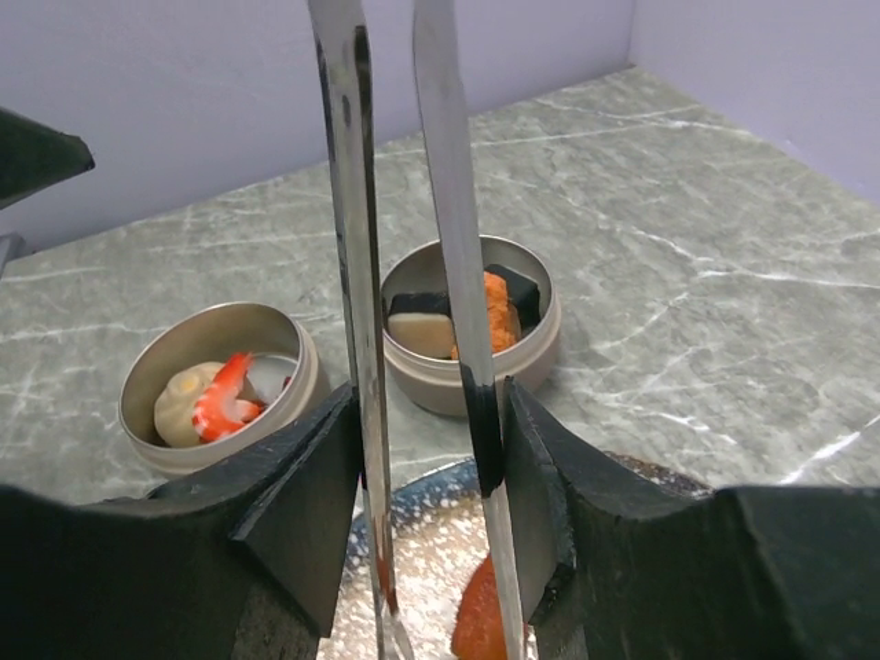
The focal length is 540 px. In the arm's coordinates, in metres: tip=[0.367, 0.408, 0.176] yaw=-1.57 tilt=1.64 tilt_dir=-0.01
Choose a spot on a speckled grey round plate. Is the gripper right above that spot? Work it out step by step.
Speckled grey round plate: pixel (447, 484)
Spot straight below the gripper: (430, 394)
Gap right in the image ≈ -0.015 m (as if seen from straight overhead; perspective puts the point's pixel right of the landing spot)
Gap up in the image ≈ 0.048 m (as if seen from straight overhead; perspective puts the point's pixel below the landing spot)
Image right, in the arm's axes = (cos(yaw), sin(yaw)) = (cos(-1.57), sin(-1.57)) = (0.001, -1.000)
Image up, in the arm's axes = (-sin(yaw), cos(yaw)) = (1.000, 0.001)
Move = gap right × image right + gap up × image up = -0.015 × (0.001, -1.000) + 0.048 × (1.000, 0.001) = (0.048, 0.015) m
Goal = tip + move = (0.367, 0.408) + (0.048, 0.015) = (0.415, 0.423) m
Length of the move = √(0.048² + 0.015²) = 0.050 m
Lined up (within 0.02 m)? 0.050 ≥ 0.02, so no
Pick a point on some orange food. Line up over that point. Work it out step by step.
Orange food: pixel (502, 322)
Spot straight below the gripper: (430, 394)
Gap right in the image ≈ 0.021 m
Gap up in the image ≈ 0.131 m
Image right, in the arm's axes = (cos(yaw), sin(yaw)) = (cos(-1.57), sin(-1.57)) = (0.001, -1.000)
Image up, in the arm's axes = (-sin(yaw), cos(yaw)) = (1.000, 0.001)
Move = gap right × image right + gap up × image up = 0.021 × (0.001, -1.000) + 0.131 × (1.000, 0.001) = (0.131, -0.021) m
Goal = tip + move = (0.367, 0.408) + (0.131, -0.021) = (0.498, 0.387) m
Length of the move = √(0.131² + (-0.021)²) = 0.133 m
Already lined up (within 0.02 m)? 0.133 ≥ 0.02, so no
